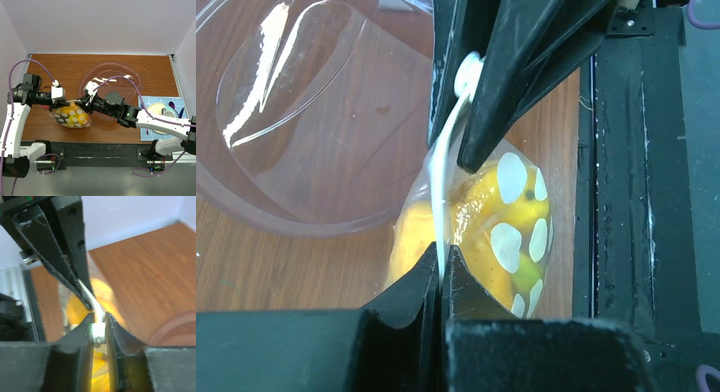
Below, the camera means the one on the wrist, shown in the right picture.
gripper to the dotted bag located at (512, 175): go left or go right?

The dotted bag located at (512, 175) is positioned to the gripper's right.

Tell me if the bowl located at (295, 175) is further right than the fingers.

no

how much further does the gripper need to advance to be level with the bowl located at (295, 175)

Looking down the gripper's axis, the fingertips are behind the bowl located at (295, 175) by 24.4 centimeters.

